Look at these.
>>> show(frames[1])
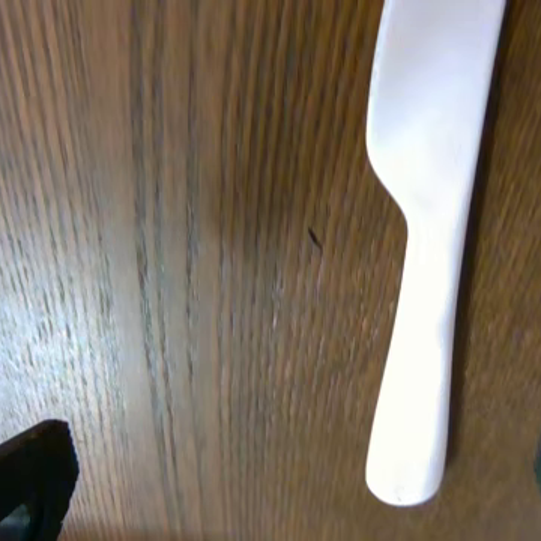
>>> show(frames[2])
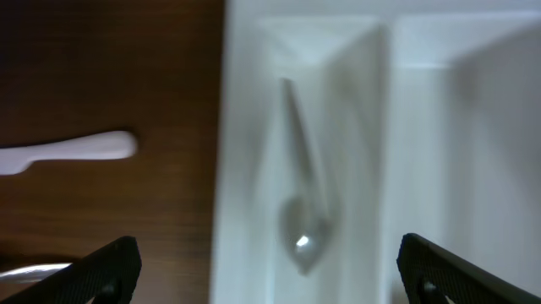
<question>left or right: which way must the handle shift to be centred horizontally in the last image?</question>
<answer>Right.</answer>
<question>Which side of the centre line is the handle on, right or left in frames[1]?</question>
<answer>Right.</answer>
